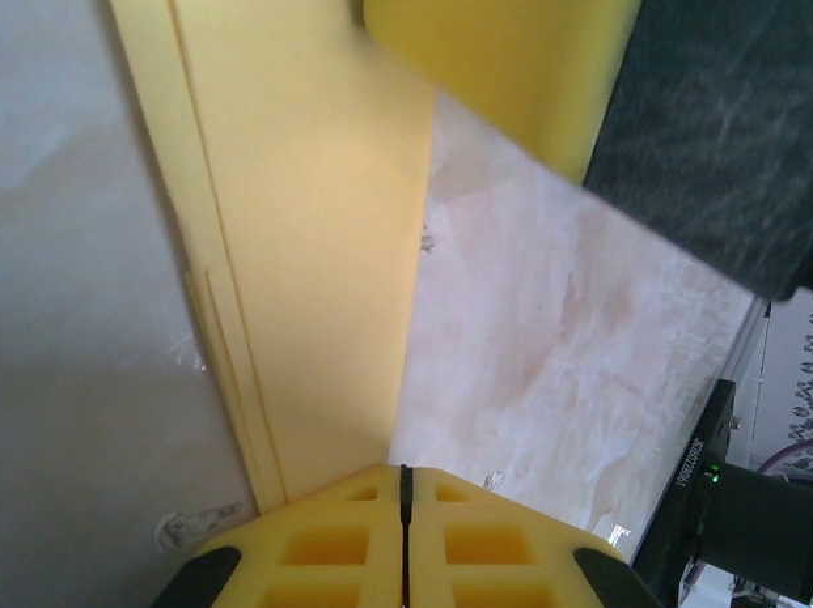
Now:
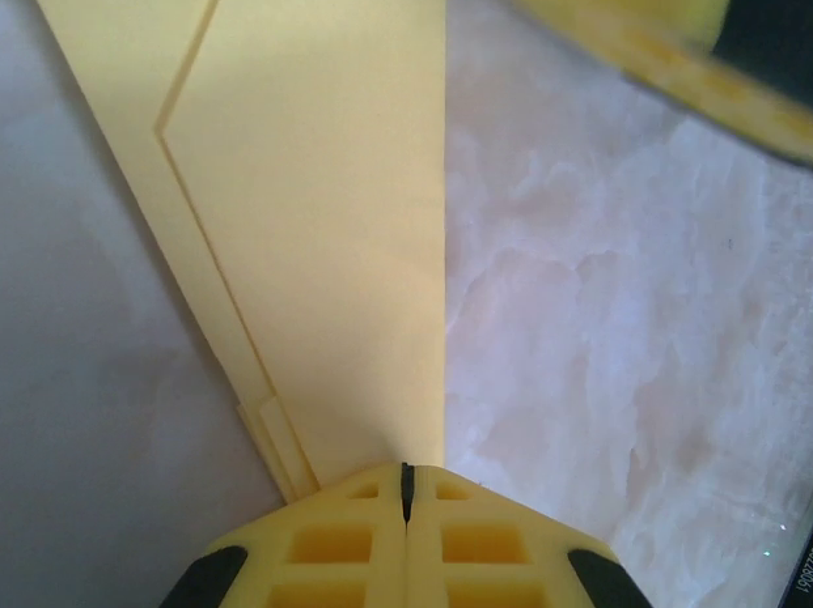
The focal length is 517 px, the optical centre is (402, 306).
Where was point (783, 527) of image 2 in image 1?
[672, 423]
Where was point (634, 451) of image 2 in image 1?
[571, 277]
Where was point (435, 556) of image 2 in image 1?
on the gripper
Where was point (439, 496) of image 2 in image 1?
on the gripper
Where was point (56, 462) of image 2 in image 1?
out of view
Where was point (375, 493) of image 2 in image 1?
on the gripper
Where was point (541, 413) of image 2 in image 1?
[493, 178]
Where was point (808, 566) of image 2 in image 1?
[685, 464]
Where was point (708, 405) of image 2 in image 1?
[634, 265]
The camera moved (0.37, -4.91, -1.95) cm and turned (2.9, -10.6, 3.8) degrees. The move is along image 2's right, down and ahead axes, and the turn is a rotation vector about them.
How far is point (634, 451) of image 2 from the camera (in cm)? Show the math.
Same point in image 1: (571, 277)
Lens distortion: small
With the camera's turn undone = (571, 277) rotated by (-2.9, 10.6, -3.8) degrees = (683, 287)
Disparity in y = 287 - 451 = -164 px
Pixels from centre = 287 - 306 = -19 px
Depth = (focal length * move down - pixels from centre * move ahead) / disparity = (517 * (-4.91) - (-19) * (-1.95)) / (-164) = (-2538.47 - 37.05) / (-164) = -2575.52 / (-164) = 15.7 cm
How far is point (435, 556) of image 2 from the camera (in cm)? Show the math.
Same point in image 1: it moves with the camera, so can't triangulate
Estimated depth ≈ 6.2 cm
